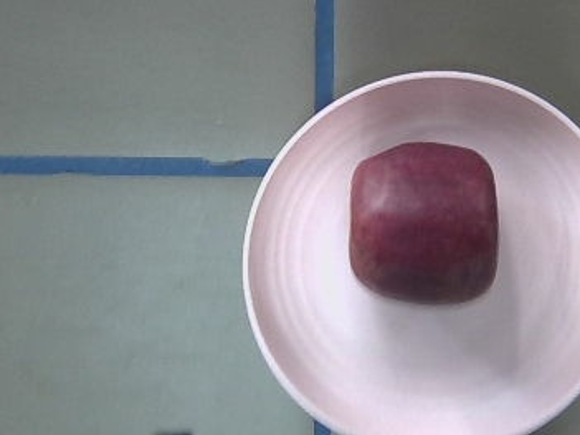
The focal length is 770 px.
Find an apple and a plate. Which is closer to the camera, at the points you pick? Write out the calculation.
Apple: pixel (425, 225), depth ≈ 33.3 cm
Plate: pixel (410, 379), depth ≈ 43.1 cm
Depths: 33.3 < 43.1
Closer to the camera: apple
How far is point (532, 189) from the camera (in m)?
0.405
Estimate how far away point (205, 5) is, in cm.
39.4
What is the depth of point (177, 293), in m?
0.431
